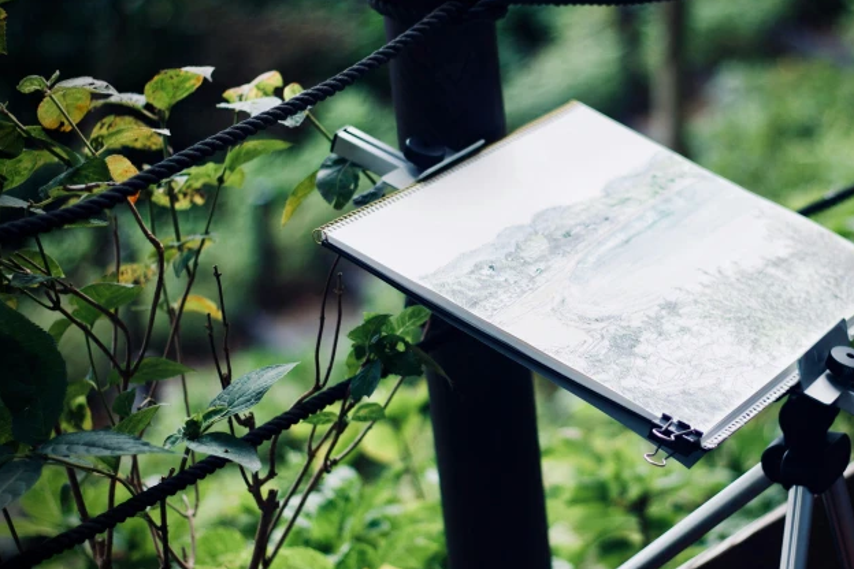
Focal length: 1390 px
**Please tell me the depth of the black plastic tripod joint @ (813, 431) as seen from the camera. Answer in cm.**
78.4

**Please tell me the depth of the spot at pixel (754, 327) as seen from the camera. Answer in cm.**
80.9

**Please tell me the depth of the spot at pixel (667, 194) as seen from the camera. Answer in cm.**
89.8

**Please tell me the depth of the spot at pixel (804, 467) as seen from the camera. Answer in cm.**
78.4

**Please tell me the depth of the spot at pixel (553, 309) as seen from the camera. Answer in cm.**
79.1

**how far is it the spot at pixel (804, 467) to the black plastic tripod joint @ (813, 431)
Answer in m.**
0.021

